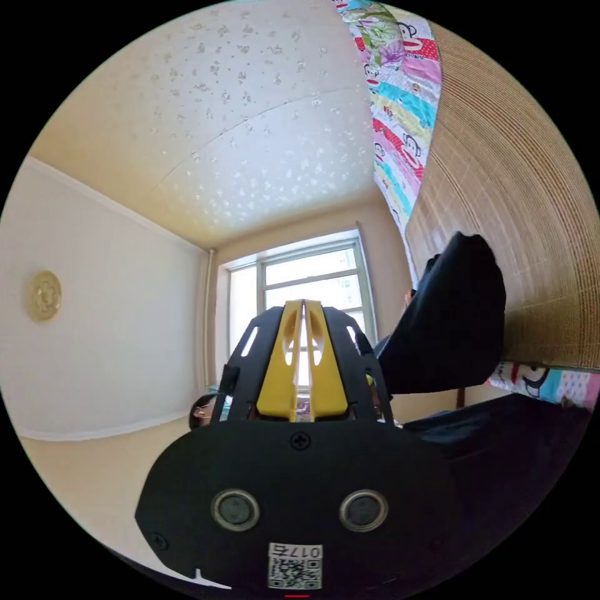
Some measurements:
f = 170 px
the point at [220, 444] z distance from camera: 4 centimetres.
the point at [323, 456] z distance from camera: 4 centimetres.
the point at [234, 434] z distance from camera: 5 centimetres.
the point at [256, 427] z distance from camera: 5 centimetres.
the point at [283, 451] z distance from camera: 4 centimetres.
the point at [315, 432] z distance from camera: 5 centimetres.
